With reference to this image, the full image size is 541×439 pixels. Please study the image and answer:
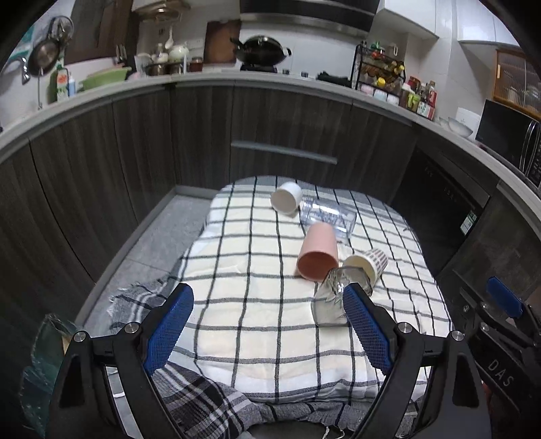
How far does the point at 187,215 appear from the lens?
48.61 inches

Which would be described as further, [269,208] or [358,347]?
[269,208]

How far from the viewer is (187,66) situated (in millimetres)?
1080

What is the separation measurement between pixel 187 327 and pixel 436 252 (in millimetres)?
899

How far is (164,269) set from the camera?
0.921 meters

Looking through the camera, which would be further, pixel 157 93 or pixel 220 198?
pixel 157 93

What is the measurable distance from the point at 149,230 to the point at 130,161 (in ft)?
1.483

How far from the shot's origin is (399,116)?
805mm

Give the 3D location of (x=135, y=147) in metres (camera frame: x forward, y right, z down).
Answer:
(0.795, -0.632, -0.391)

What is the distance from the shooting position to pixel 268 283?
35.8cm

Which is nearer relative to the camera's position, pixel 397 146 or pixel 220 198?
pixel 220 198

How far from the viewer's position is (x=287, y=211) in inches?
20.03

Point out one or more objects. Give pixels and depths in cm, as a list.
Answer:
- small table [237, 402]: 16.0 cm

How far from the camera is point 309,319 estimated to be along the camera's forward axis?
0.309 meters

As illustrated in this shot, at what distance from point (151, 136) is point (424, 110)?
4.864 ft

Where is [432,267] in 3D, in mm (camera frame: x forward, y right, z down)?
(659, 683, 158)

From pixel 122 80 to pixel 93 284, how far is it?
1119 millimetres

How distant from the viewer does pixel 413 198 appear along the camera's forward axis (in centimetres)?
87.7
